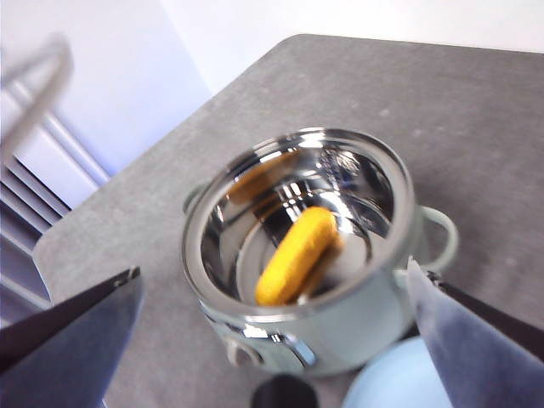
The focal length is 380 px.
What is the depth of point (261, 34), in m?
1.086
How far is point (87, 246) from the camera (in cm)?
68.4
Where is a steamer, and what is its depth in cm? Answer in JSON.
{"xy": [341, 332], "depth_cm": 31.9}
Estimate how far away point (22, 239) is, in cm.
140.6
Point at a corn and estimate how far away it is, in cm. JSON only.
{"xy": [297, 254], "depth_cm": 40.1}
